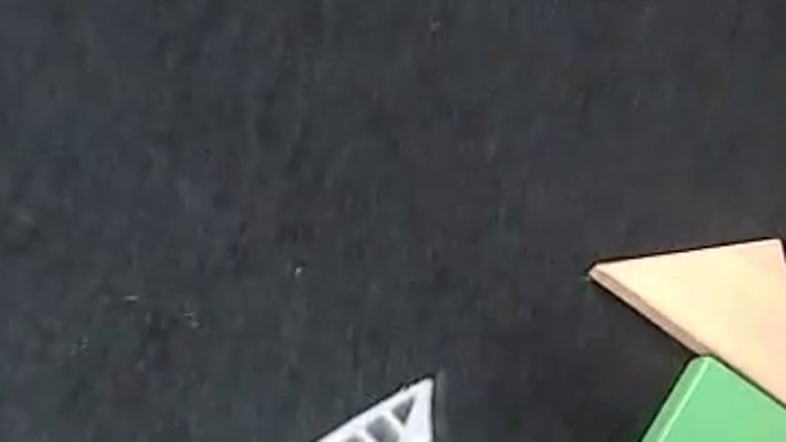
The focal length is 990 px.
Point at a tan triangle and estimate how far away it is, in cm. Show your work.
Pixel: (723, 299)
Edges: (701, 353), (770, 239)
Size in the image = √((770 - 701)² + (353 - 239)²) = 133 px
Actual size ≈ 2.5 cm
Distance from the camera = focal length · actual size / size in the image = 990 · 2.5 / 133 = 18.6 cm
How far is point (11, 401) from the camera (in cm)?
16.1
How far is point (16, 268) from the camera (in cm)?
16.4
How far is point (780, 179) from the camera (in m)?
0.18
